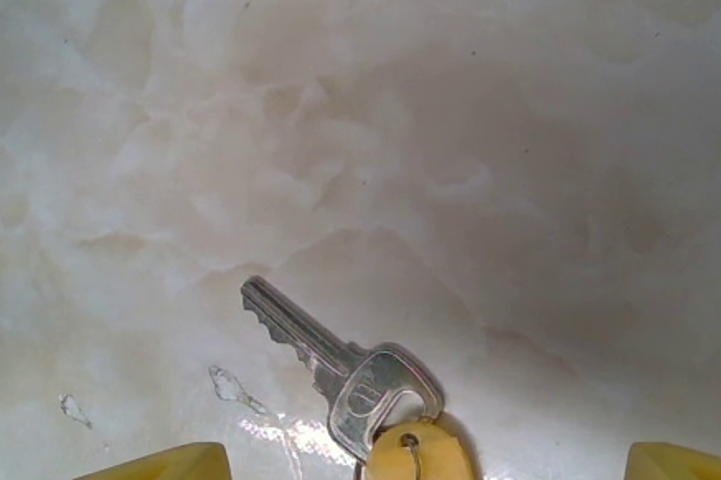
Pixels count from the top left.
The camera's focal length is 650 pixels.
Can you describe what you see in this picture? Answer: A silver key with a yellow tag attached lies on a shiny, marbled surface, with two yellow gripper tips showing at the bottom corners.
teleop check: sideways distance from claw to the key at 385,396 in centimetres? Answer: Left by 0.9 cm.
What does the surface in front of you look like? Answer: Glossy, cream-coloured and marble-patterned
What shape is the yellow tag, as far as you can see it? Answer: Rounded, like a disc
Forward distance along the tool axis, fingertips to the key at 385,396 in centimetres? Answer: 3.9 cm.
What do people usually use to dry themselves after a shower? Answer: A towel
